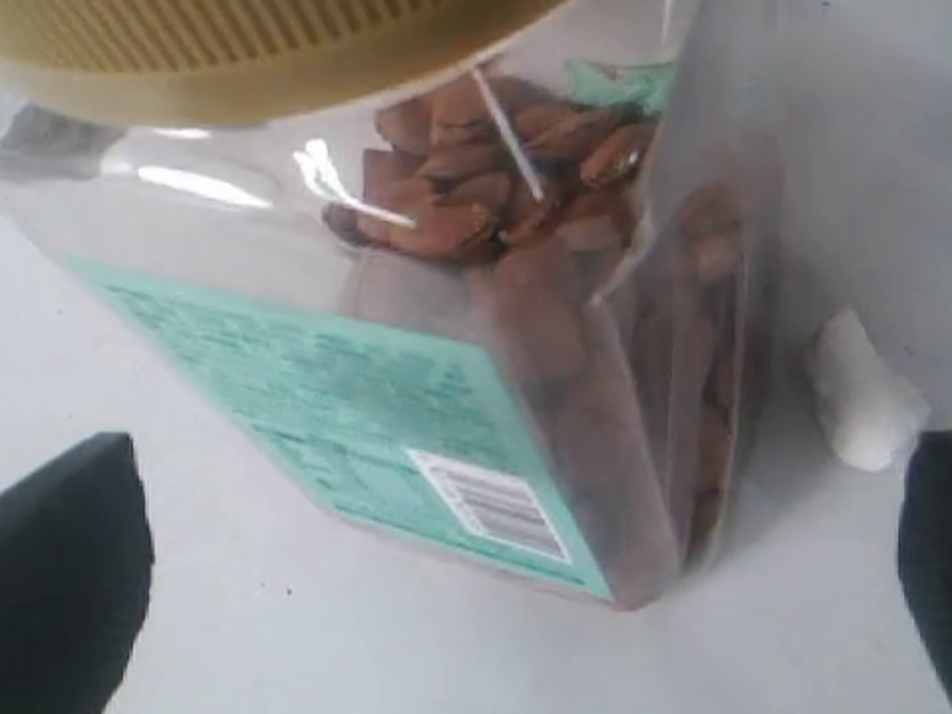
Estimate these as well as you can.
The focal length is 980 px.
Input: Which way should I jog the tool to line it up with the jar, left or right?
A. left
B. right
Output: A. left
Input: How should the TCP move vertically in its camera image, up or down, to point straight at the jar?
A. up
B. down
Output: A. up
